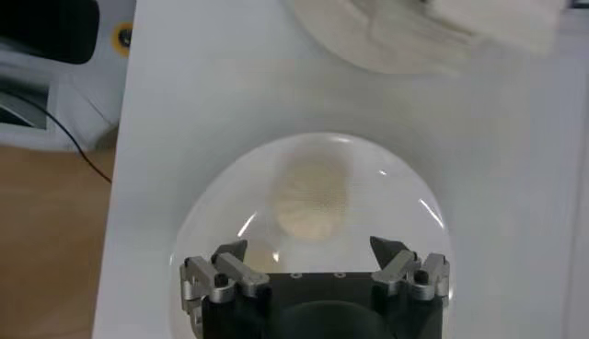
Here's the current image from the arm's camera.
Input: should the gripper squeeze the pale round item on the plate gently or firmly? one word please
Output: gently
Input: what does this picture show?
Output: a black gripper with metal-jointed fingers is over a shiny white plate holding a blurry, pale round item, all on a white table.
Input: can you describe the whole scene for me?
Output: it's a top-down view of a white table with a glossy white plate near the bottom, holding a pale, round, blurry item, and a black and silver gripper reaching in over it. at the top there's another pale round dish-like thing with something whitish and blurred on it. to the left, past the table edge, you can see a brown floor, a thin black cable and some dark and grey equipment.
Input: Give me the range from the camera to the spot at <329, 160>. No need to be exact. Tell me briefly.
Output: Roughly 13in from the viewpoint.
